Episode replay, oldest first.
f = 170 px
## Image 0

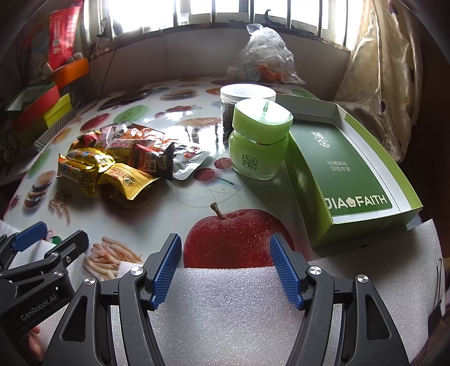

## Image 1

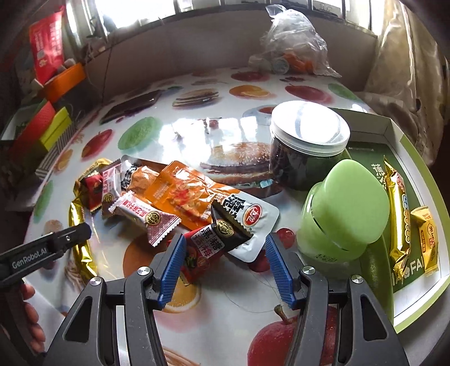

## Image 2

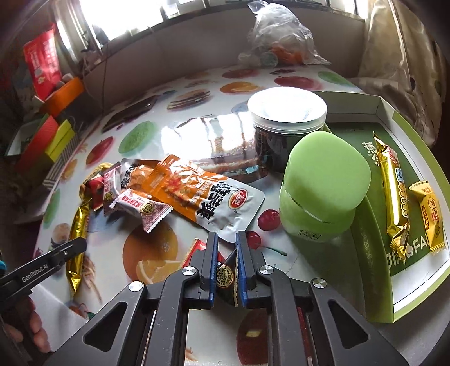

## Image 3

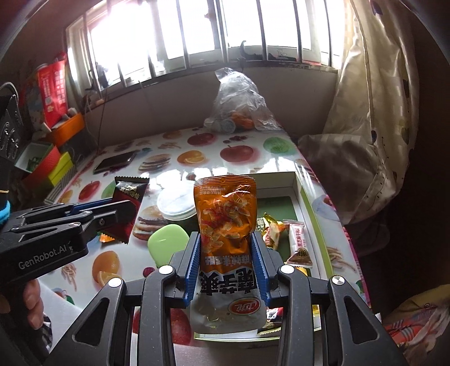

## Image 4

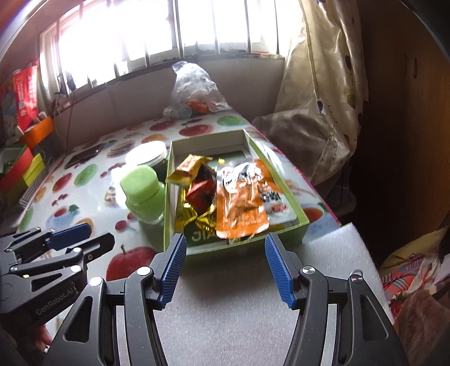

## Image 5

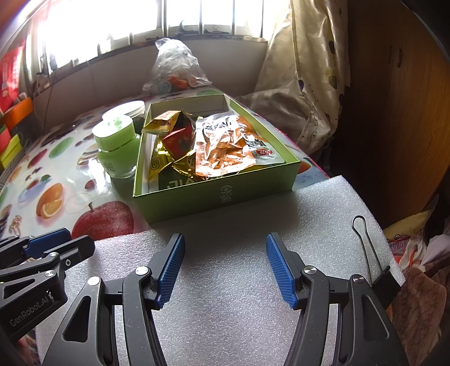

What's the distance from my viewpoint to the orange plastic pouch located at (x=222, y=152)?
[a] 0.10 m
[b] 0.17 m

[b] 0.17 m

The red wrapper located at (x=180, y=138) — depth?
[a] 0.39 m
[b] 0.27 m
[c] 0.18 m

[c] 0.18 m

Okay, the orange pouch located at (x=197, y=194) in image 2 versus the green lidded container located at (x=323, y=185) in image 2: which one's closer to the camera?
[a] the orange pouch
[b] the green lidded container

[b] the green lidded container

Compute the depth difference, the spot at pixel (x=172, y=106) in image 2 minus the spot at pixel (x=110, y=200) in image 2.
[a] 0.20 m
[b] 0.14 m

[b] 0.14 m

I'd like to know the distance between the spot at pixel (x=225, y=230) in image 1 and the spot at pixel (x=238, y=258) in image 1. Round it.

0.03 m

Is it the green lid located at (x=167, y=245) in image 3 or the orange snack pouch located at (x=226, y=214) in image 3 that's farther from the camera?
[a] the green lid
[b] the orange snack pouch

[a] the green lid

